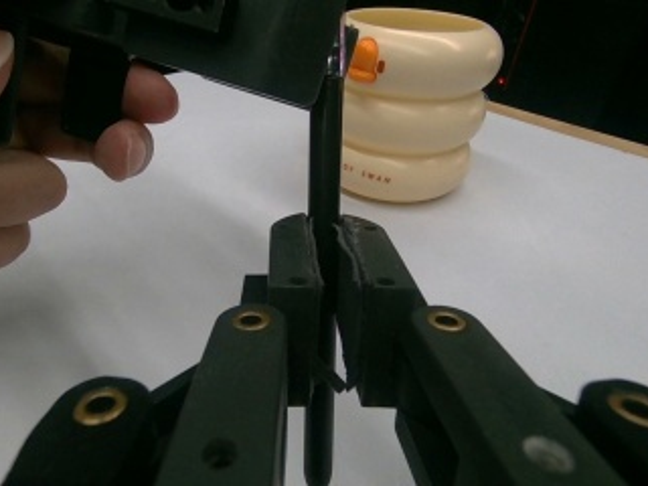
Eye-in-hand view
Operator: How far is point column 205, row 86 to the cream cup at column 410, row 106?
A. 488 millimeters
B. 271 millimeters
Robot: B. 271 millimeters
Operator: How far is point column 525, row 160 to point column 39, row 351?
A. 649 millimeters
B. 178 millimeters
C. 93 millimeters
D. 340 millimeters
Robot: D. 340 millimeters
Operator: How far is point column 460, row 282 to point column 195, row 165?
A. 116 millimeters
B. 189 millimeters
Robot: B. 189 millimeters
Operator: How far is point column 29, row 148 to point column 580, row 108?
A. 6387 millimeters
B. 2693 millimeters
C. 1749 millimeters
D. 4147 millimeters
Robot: C. 1749 millimeters
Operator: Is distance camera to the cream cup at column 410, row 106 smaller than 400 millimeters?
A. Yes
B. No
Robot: A. Yes
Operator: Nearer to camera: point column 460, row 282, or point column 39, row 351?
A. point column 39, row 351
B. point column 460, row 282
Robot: A. point column 39, row 351
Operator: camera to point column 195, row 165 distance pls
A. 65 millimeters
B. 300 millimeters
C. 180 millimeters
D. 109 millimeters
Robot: B. 300 millimeters
